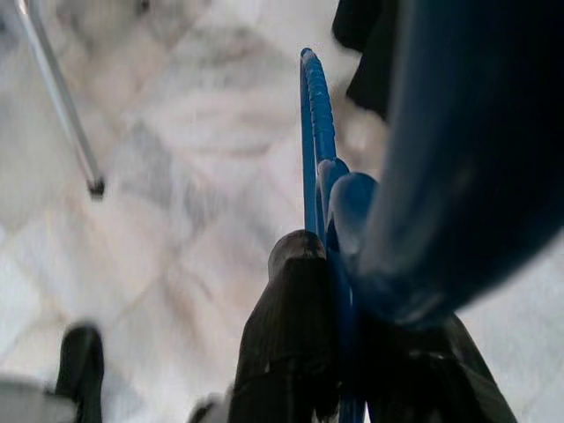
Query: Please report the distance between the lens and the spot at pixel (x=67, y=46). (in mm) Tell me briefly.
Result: Approximately 816 mm.
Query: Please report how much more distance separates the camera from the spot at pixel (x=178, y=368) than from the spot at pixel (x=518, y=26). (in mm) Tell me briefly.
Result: 554 mm farther.
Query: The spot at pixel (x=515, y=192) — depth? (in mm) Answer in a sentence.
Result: It's about 81 mm away.
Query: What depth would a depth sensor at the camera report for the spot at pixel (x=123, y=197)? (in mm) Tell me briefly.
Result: 708 mm, roughly.
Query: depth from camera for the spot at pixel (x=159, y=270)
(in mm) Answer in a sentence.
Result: That's 671 mm.
